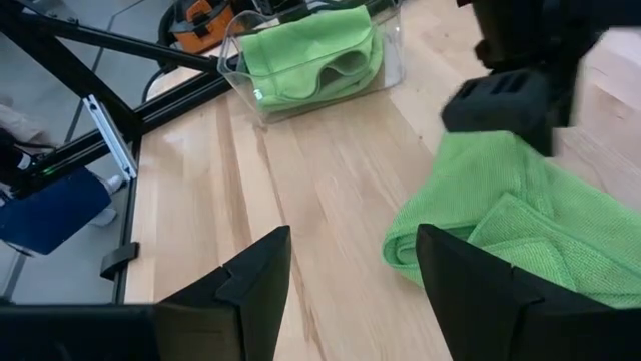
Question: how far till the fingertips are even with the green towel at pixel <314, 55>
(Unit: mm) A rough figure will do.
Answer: Approximately 387 mm

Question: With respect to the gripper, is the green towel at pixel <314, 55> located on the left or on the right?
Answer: Left

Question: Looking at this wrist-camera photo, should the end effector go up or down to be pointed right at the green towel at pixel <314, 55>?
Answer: Up

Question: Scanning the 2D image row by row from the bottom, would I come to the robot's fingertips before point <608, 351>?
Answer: No

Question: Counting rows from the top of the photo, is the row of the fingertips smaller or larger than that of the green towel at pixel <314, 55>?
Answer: Larger

